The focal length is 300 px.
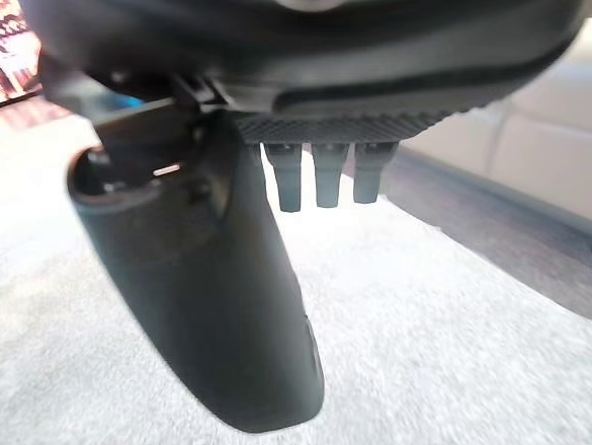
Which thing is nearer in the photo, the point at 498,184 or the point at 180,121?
the point at 180,121

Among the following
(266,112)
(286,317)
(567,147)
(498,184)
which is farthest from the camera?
(498,184)

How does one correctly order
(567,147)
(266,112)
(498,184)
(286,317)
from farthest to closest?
(498,184) > (567,147) > (286,317) > (266,112)

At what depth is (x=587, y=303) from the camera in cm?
47.4

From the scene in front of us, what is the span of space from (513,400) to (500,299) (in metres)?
0.172

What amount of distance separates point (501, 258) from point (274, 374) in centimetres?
63.6

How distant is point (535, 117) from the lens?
0.467 meters

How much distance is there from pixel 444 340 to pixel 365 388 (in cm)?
14.8

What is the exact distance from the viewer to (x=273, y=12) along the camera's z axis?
45mm

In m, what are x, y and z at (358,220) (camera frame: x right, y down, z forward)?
(0.159, -0.006, 0.765)

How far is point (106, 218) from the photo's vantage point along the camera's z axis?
62 millimetres

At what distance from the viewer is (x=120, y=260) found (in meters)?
0.067

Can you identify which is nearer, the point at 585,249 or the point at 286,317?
the point at 286,317

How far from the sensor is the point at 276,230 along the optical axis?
8.5cm

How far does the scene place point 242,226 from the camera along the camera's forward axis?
0.072 meters

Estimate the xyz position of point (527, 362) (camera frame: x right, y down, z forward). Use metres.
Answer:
(0.331, 0.199, 0.425)

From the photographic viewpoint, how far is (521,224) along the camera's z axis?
637mm

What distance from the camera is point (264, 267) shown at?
7.9 cm

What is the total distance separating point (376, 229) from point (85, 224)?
70.1 centimetres

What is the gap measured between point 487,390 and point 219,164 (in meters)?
0.500

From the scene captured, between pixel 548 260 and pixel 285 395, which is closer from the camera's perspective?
pixel 285 395

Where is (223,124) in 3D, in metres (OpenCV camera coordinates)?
(-0.016, -0.022, 0.068)

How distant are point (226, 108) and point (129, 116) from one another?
0.019 m
